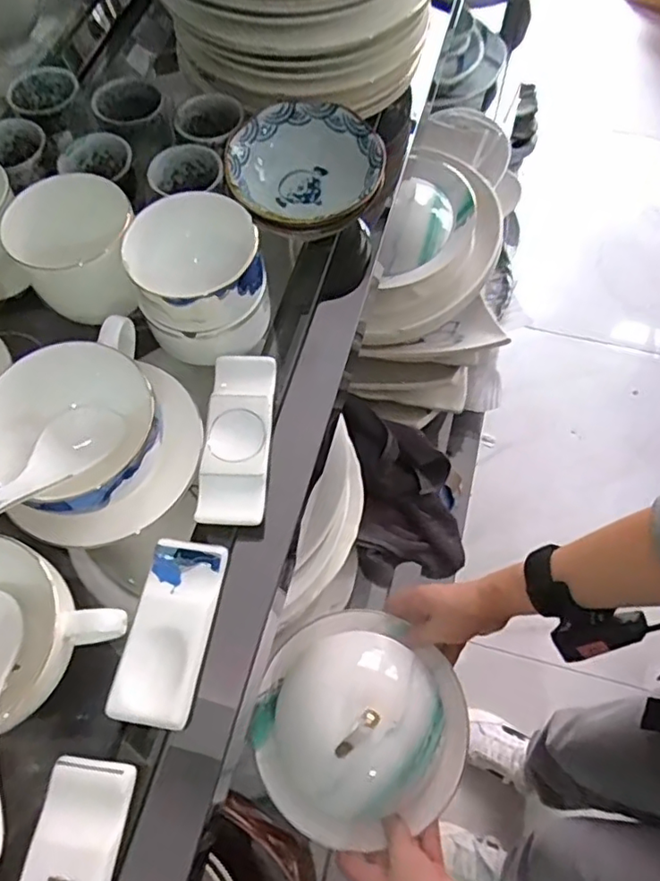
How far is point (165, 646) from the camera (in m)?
0.284
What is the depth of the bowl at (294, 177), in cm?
38.8
